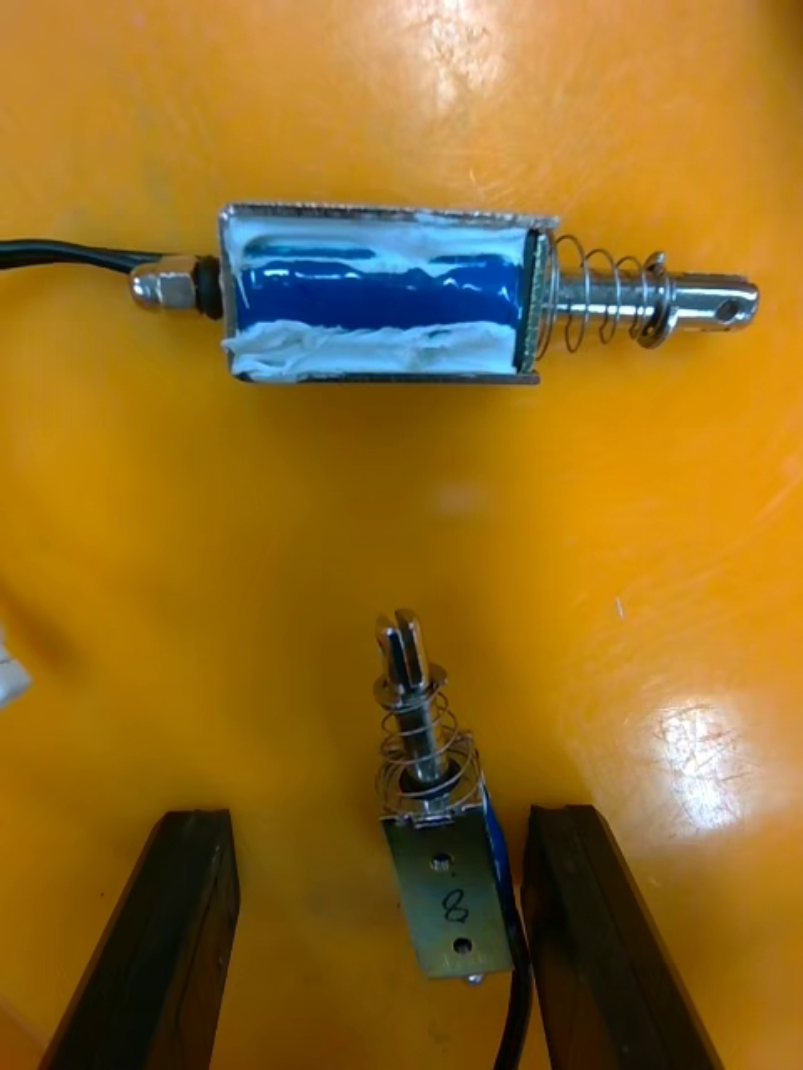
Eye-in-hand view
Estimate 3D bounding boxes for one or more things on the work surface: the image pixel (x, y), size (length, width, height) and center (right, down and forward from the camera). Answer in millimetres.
metal spring solenoid: [305, 291]; [61, 15, 15]; [5, -24, 67] mm

